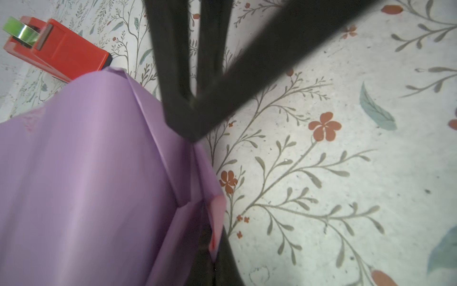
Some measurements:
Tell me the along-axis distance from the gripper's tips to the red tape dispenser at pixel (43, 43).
About 14.9 cm

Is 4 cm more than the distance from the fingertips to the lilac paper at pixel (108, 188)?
No

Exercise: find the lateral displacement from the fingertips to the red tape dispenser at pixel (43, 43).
Left 19.1 cm

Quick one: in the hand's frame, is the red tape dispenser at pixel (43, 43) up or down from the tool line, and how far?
Up 10.0 cm

